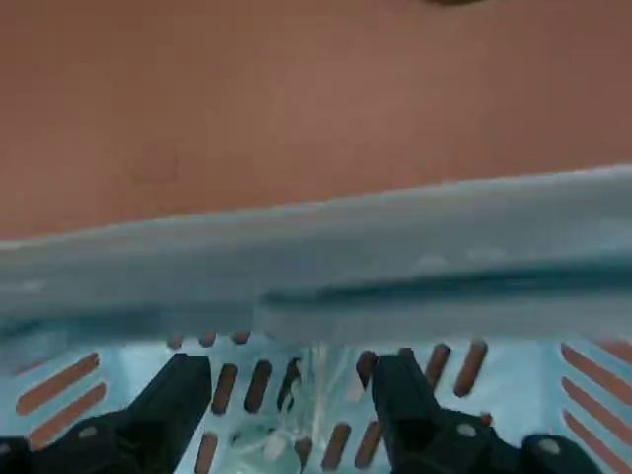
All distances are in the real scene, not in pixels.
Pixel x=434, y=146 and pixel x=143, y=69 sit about 17.2cm from each other.
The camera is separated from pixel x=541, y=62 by 20.1cm.
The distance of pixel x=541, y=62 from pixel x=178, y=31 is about 19.9cm.
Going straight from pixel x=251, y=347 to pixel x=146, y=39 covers 19.1cm.
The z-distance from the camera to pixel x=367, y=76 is 20.9cm.
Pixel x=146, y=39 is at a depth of 21.6cm.
